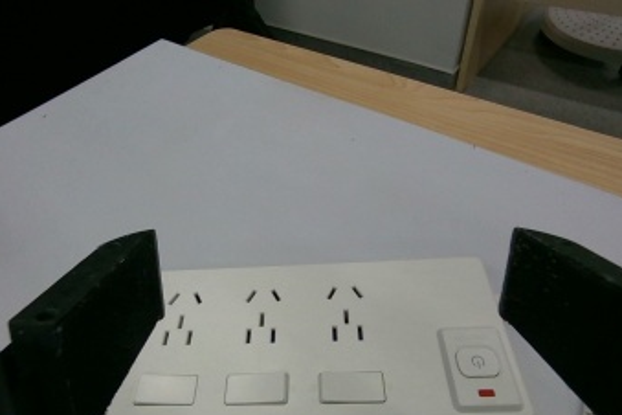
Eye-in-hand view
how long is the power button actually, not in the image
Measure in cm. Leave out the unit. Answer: 1.9
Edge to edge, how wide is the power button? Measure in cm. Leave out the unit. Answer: 1.3
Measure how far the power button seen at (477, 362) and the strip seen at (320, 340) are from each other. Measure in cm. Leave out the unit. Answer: 7.3
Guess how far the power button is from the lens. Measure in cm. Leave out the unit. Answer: 18.1
